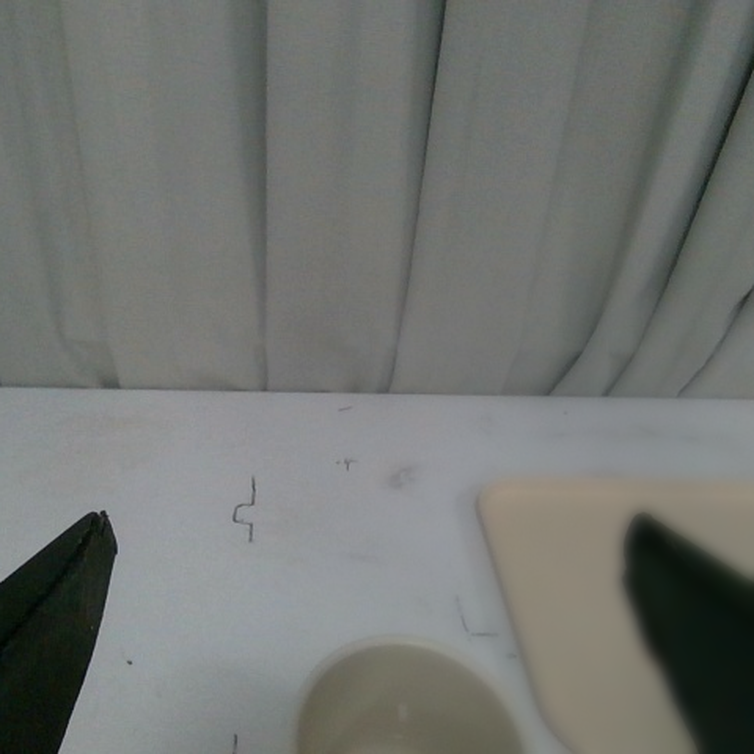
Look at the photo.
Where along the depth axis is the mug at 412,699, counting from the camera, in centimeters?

30.2cm

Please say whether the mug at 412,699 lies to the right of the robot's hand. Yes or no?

yes

